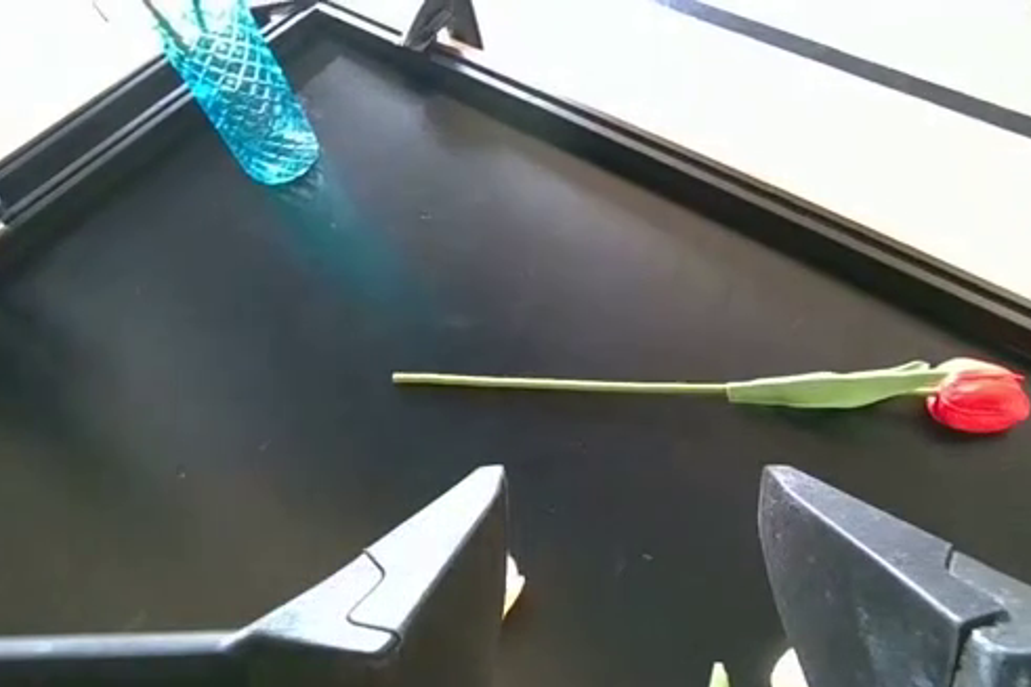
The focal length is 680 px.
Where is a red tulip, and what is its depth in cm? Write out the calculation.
Location: (975, 396)
Edges: (927, 399), (1029, 399)
Apparent size = 1029 - 927 = 102 px
Physical size ~ 4.9 cm
Distance = focal length * physical size / apparent size = 680 * 4.9 / 102 = 32.7 cm
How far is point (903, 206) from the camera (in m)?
1.538
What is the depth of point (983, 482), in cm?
33.7
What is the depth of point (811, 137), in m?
1.665
